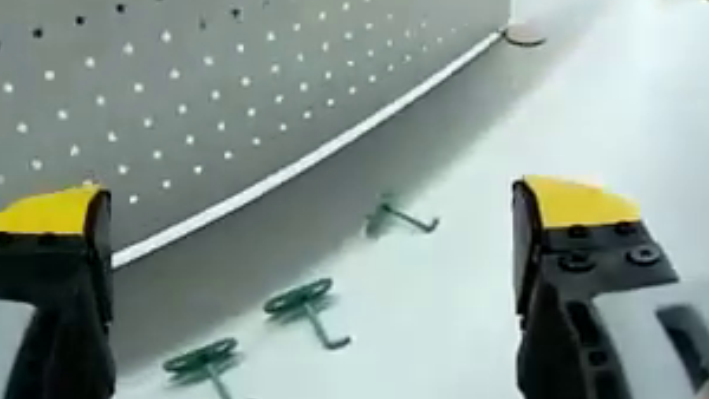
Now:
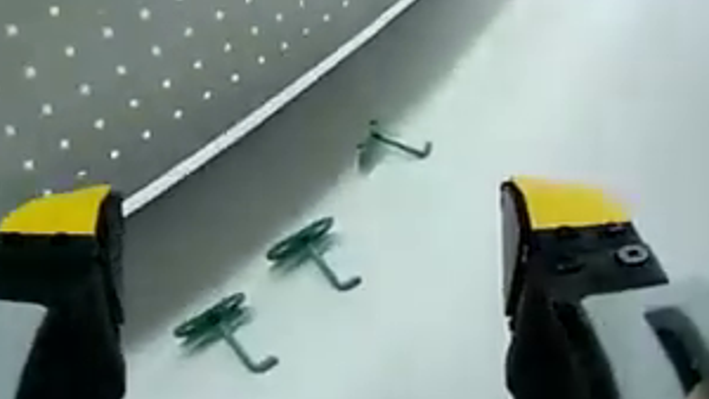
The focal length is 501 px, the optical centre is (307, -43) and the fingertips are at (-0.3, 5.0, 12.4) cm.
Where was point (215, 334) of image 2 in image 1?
[202, 374]
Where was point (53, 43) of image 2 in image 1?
[86, 91]
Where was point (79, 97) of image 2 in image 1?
[106, 143]
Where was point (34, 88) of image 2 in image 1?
[64, 129]
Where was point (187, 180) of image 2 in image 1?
[199, 233]
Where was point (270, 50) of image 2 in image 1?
[293, 118]
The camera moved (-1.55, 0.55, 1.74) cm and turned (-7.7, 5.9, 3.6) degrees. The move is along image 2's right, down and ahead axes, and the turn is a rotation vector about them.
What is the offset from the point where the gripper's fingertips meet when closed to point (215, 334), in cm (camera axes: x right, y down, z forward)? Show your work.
In image 1: (202, 374)
Lens distortion: too large to triangulate
Estimated depth ≈ 20.5 cm
Right of the camera ≈ -4.8 cm
Down from the camera ≈ 19.8 cm
Offset = (right, down, depth) − fingertips = (-4.8, 19.8, 20.5) − (-0.3, 5.0, 12.4) = (-4.5, 14.8, 8.1) cm
Between the fingers? no
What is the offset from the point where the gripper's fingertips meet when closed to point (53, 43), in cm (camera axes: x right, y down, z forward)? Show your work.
In image 1: (86, 91)
Lens distortion: too large to triangulate
Estimated depth ≈ 24.0 cm
Right of the camera ≈ -13.6 cm
Down from the camera ≈ 4.6 cm
Offset = (right, down, depth) − fingertips = (-13.6, 4.6, 24.0) − (-0.3, 5.0, 12.4) = (-13.3, -0.4, 11.6) cm
Between the fingers? no
